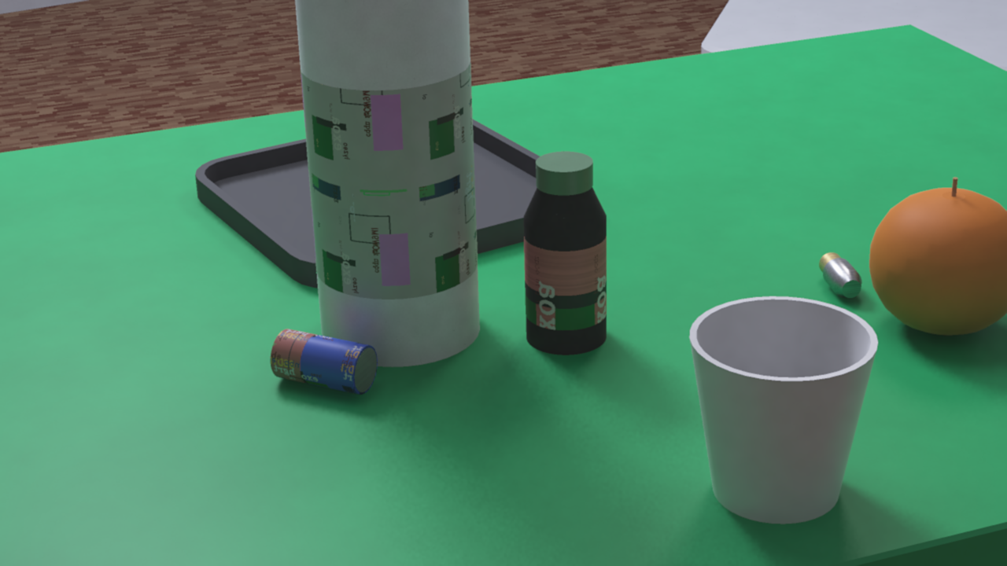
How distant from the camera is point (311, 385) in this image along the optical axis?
90.2cm

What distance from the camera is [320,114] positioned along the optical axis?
87.2 centimetres

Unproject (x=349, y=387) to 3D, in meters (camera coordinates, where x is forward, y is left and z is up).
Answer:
(0.882, 0.079, -0.054)

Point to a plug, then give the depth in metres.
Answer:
(840, 275), 0.972 metres

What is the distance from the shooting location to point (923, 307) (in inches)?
35.58

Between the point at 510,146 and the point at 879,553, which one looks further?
the point at 510,146

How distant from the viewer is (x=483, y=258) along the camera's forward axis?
41.06 inches

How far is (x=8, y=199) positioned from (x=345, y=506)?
46.6cm

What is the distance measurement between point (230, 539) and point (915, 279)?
1.244ft

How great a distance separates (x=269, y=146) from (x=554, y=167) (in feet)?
1.271

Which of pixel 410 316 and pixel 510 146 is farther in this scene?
pixel 510 146

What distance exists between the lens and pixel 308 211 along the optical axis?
1109mm

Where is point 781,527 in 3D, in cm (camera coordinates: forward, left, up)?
(77.0, -12.4, -10.9)

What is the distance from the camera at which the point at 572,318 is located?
91.6 centimetres

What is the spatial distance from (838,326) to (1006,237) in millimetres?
161

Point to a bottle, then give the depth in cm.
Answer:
[565,258], 90.1 cm

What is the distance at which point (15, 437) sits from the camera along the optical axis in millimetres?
860

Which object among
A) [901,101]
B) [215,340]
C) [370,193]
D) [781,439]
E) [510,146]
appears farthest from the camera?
[901,101]

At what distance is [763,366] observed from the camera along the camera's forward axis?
2.652ft
